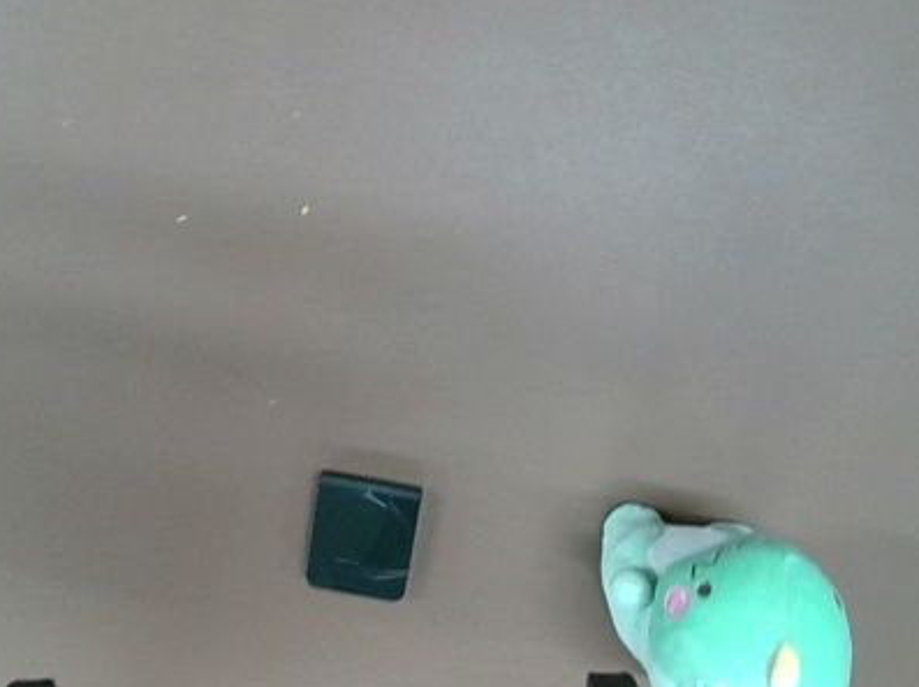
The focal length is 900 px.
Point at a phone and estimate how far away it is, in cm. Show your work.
Location: (362, 537)
Endpoints: (352, 595), (371, 476)
Apparent size = √((371 - 352)² + (595 - 476)²) = 121 px
Real size ≈ 8.8 cm
Distance from the camera = focal length · real size / apparent size = 900 · 8.8 / 121 = 65.5 cm
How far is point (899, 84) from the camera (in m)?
0.541
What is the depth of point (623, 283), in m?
0.582
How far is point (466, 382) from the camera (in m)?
0.606
